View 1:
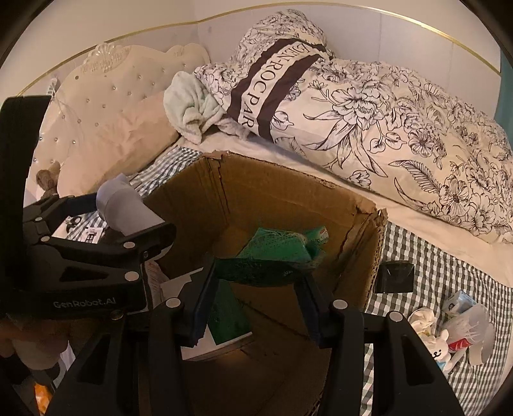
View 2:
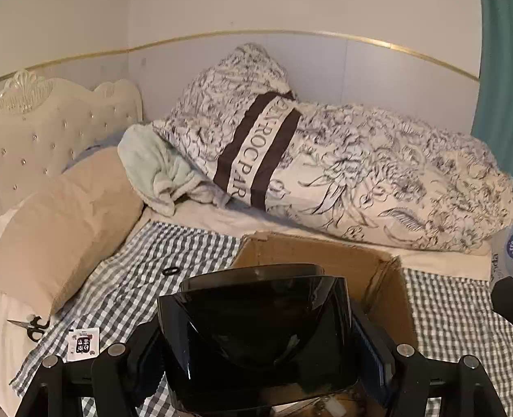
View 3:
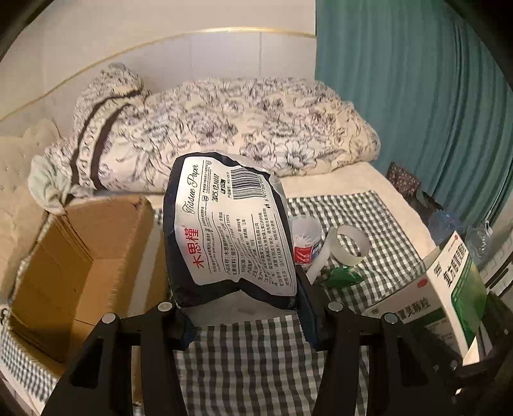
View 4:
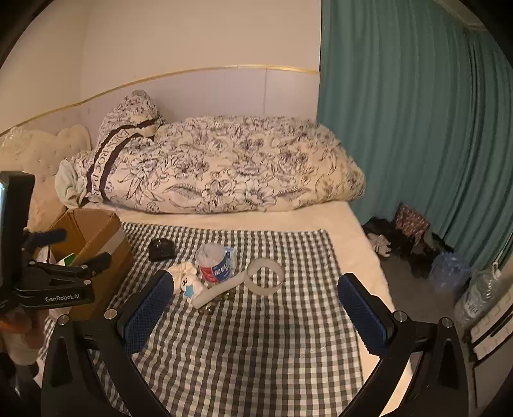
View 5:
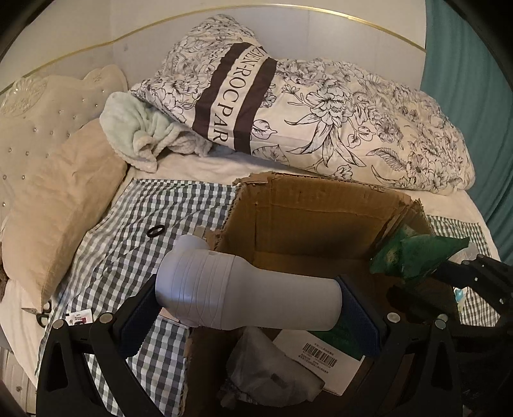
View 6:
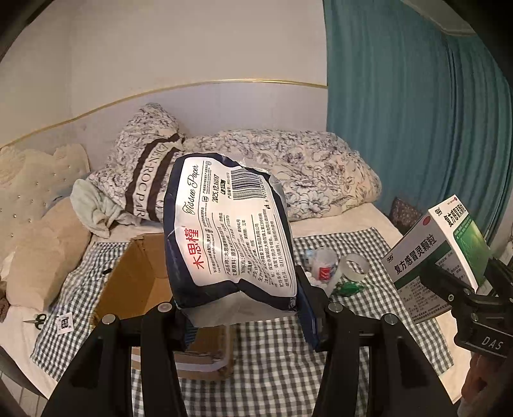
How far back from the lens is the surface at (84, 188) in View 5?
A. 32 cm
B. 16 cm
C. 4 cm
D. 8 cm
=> A
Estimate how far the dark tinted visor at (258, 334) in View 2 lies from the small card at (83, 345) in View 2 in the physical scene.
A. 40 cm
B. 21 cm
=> A
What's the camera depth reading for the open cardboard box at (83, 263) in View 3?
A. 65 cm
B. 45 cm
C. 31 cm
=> C
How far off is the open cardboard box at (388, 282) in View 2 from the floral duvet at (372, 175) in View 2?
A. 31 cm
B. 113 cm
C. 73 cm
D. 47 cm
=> A
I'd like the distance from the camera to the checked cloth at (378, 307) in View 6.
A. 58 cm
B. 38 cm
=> B
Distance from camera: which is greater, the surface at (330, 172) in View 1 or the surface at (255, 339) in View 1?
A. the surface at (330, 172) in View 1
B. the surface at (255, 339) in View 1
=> A
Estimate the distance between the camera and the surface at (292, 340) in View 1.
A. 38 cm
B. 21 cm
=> B
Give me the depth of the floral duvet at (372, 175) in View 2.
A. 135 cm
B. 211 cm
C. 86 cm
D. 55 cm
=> D
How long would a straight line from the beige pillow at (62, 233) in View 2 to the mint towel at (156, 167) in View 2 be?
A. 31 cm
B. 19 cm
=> A
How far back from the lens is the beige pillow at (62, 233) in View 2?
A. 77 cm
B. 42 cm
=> B
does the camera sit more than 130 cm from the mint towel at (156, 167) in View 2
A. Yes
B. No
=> B
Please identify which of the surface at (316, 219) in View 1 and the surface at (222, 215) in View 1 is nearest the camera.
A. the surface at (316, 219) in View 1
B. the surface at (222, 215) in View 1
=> A
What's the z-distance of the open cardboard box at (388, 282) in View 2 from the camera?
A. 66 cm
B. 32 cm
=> B
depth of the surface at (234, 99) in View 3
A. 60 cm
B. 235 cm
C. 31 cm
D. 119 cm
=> A
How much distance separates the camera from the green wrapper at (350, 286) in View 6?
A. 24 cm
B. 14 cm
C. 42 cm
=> C
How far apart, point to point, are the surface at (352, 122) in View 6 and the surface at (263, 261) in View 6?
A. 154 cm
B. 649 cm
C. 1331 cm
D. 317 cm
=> A
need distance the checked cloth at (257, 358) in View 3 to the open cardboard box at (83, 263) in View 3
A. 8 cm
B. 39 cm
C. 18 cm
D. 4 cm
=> B
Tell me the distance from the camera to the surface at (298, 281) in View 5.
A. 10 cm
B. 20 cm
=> A
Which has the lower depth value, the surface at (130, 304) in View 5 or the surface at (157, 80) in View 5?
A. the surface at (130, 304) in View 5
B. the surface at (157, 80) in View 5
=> A
